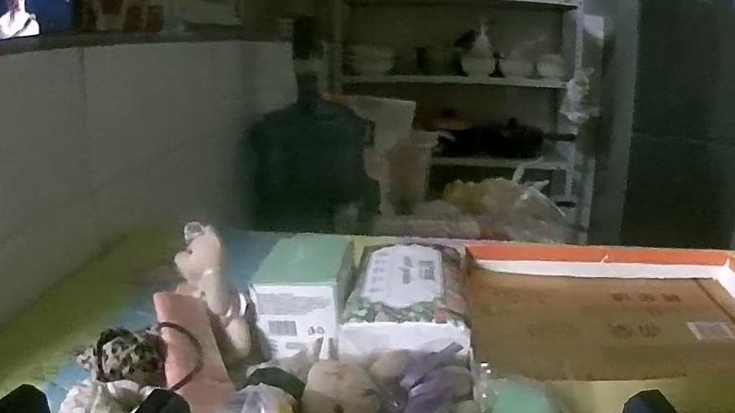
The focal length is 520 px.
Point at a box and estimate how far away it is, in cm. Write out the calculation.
Pixel: (297, 289)
Opposite edges: (249, 293), (345, 298)
Apparent span = sqrt((345 - 249)^2 + (298 - 293)^2) = 96 px
Physical span: about 6.8 cm
Distance from the camera = focal length * physical span / apparent span = 520 * 6.8 / 96 = 36.8 cm
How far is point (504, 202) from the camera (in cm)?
127.0
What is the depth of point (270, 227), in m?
1.186
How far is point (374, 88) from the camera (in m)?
2.136
